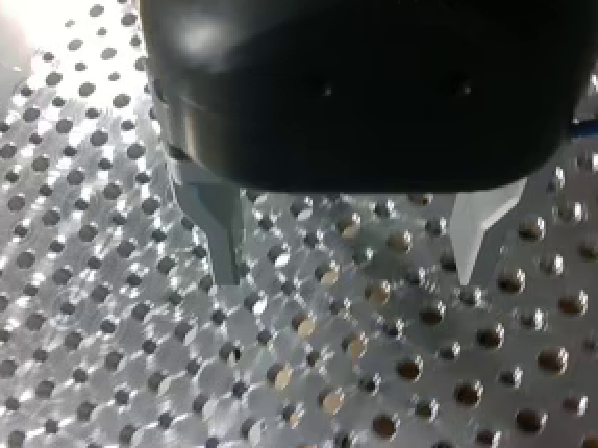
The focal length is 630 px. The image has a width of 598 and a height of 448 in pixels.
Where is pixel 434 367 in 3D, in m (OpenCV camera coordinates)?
(0.045, 0.048, 0.208)

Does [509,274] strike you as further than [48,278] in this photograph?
No

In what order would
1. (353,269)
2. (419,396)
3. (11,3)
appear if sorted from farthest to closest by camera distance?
1. (11,3)
2. (353,269)
3. (419,396)

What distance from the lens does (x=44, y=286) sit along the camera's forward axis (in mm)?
256

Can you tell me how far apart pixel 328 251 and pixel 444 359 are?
0.187ft

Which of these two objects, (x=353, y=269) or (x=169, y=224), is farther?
(x=169, y=224)

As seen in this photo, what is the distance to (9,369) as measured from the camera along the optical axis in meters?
0.24

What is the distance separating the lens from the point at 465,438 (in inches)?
7.77

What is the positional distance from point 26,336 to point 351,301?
12.9cm

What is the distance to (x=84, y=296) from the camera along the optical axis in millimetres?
250

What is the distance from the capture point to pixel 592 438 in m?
0.19

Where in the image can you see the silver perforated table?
(61, 344)

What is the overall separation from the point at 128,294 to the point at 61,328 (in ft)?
0.10

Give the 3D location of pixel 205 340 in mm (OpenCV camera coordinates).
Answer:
(-34, 43, 231)

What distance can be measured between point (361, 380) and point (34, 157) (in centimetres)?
17.7

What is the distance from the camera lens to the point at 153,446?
0.22 m

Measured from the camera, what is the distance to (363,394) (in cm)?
21.0

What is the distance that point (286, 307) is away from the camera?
0.23m
